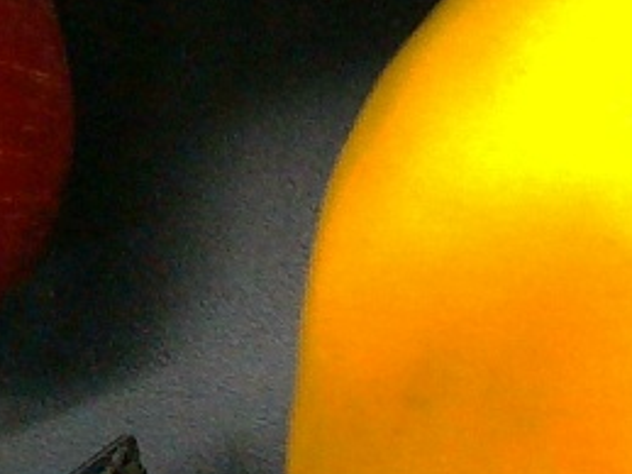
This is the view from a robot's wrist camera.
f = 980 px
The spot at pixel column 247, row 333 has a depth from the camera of 12.6cm.
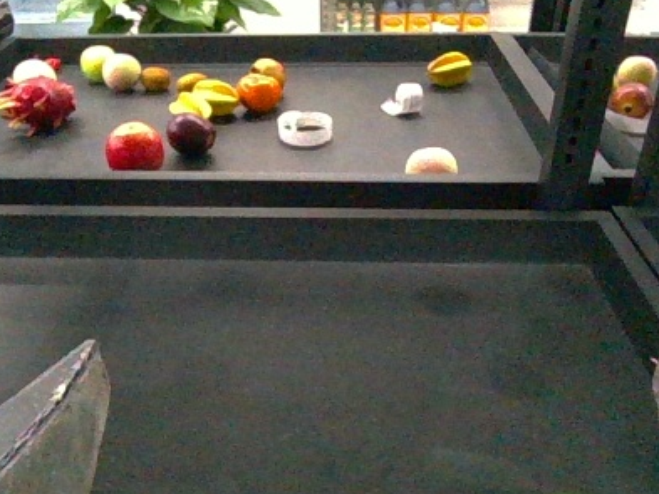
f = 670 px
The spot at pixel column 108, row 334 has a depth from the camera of 77.1cm.
